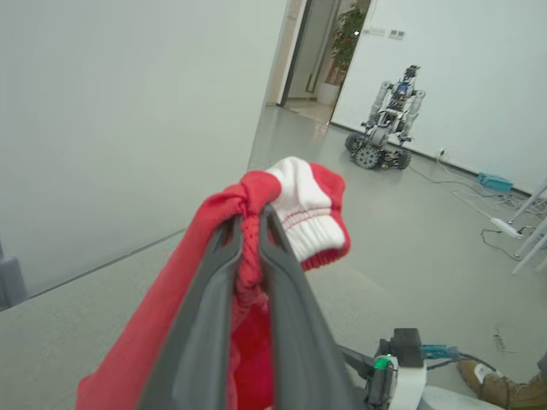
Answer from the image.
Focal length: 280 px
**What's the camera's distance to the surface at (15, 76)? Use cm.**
Depth: 45.1 cm.

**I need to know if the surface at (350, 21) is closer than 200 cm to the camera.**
no

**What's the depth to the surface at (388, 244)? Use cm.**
169.3 cm.

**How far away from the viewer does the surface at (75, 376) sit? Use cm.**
33.3 cm from the camera.

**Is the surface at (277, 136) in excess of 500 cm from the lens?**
no

